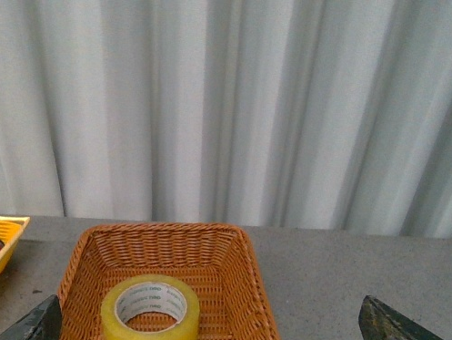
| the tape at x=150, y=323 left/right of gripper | Left. |
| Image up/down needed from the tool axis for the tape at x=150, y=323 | Down. |
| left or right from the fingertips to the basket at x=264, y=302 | Right. |
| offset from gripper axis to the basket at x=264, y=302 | Right: 9 centimeters, down: 21 centimeters. |
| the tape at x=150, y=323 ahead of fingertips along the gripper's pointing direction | 26 centimeters. |
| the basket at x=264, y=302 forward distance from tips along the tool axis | 23 centimeters. |
